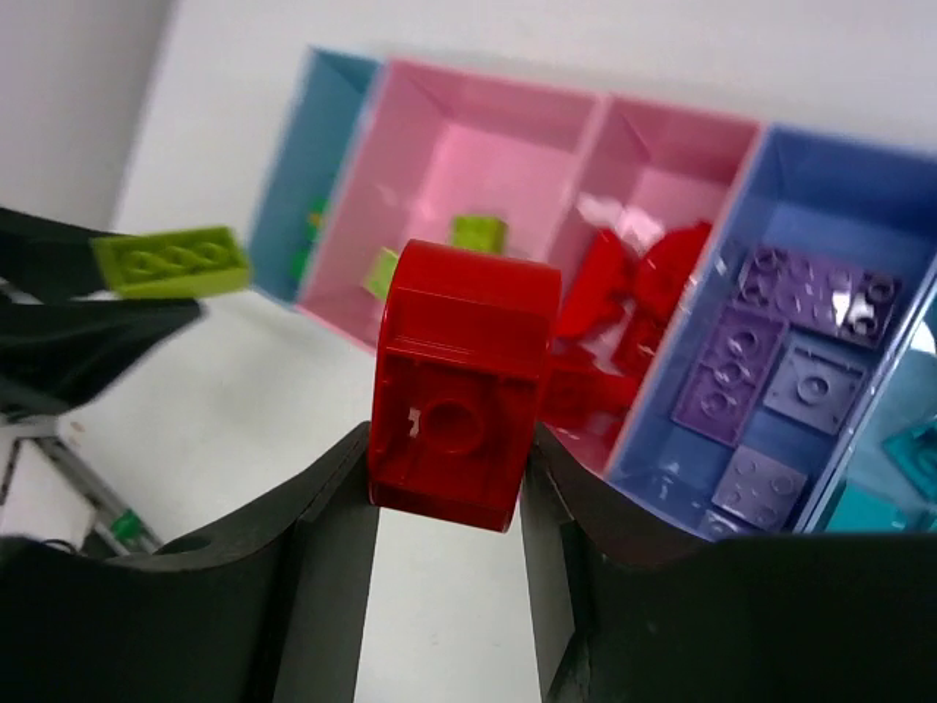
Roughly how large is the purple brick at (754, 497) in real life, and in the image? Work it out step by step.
Actual size ≈ 3.1 cm
Opposite edges: (743, 520), (774, 460)
Apparent size = √((774 - 743)² + (520 - 460)²) = 68 px
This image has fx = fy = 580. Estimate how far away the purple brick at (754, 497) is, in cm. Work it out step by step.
Distance from the camera = focal length · actual size / apparent size = 580 · 3.1 / 68 = 26.4 cm
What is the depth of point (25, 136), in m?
0.628
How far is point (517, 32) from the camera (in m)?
0.386
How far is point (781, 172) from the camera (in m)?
0.259
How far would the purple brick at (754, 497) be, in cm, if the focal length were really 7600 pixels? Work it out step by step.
Distance from the camera = focal length · actual size / apparent size = 7600 · 3.1 / 68 = 346.5 cm
